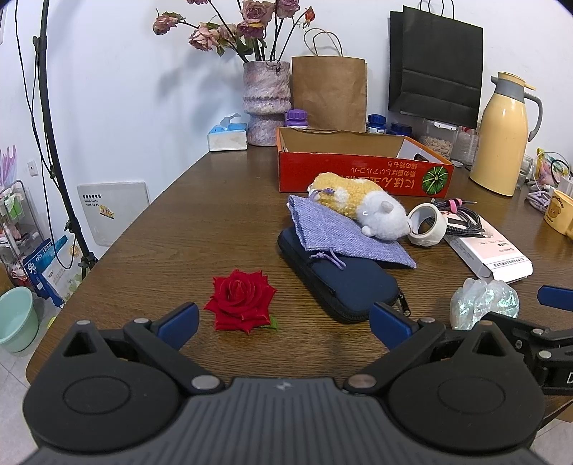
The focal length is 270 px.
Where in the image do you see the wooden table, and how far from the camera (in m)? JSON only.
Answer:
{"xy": [201, 229], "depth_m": 0.348}

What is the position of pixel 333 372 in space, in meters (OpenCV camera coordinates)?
(0.037, 0.102, 0.182)

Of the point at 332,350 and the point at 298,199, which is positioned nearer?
the point at 332,350

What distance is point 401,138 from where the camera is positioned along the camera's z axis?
0.600 meters

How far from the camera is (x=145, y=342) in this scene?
7.5cm

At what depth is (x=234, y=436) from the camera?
0.041 metres

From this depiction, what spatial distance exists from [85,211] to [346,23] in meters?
1.310

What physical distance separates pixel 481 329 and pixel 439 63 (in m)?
0.751

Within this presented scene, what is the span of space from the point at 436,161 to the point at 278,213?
0.352 m

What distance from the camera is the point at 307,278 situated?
250mm

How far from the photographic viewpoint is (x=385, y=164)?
16.21 inches

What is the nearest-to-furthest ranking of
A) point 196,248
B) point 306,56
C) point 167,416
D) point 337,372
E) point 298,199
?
1. point 167,416
2. point 337,372
3. point 298,199
4. point 196,248
5. point 306,56

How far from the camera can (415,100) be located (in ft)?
1.903

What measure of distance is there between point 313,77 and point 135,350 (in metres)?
0.740

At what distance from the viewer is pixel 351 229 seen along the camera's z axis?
28.1cm

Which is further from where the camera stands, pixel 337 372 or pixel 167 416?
pixel 337 372

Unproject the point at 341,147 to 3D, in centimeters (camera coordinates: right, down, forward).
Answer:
(13.7, -22.3, 61.4)

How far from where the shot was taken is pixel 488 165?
1.637 feet
